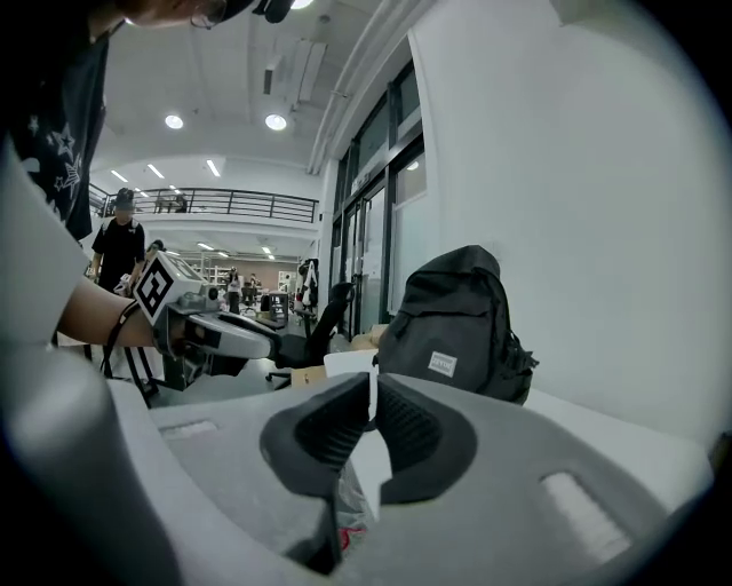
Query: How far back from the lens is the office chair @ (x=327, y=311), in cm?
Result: roughly 133 centimeters
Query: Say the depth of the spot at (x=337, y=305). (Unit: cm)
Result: roughly 135 centimeters
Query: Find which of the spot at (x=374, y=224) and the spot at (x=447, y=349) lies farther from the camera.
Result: the spot at (x=374, y=224)
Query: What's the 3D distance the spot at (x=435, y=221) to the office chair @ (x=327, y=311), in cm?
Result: roughly 100 centimeters
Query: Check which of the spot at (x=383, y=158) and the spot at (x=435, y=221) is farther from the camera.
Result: the spot at (x=383, y=158)
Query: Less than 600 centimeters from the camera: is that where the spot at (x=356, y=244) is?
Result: yes
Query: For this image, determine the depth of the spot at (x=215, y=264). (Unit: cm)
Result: roughly 534 centimeters
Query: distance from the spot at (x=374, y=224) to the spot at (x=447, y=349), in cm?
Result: roughly 254 centimeters
